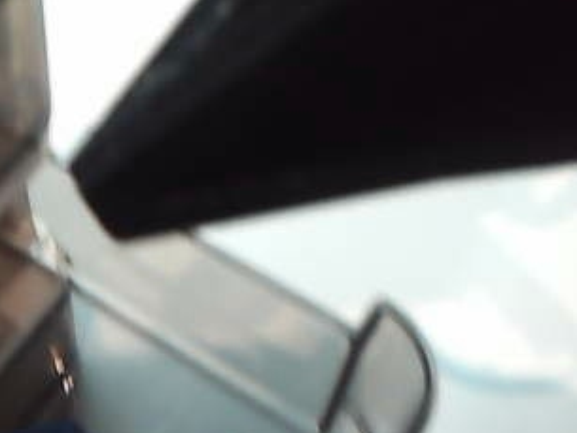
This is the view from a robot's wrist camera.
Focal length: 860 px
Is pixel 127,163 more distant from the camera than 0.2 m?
No.

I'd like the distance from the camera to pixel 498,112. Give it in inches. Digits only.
3.8

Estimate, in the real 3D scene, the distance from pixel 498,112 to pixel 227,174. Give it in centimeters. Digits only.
3.0

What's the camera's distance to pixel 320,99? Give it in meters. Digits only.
0.092

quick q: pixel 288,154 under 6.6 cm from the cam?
No.

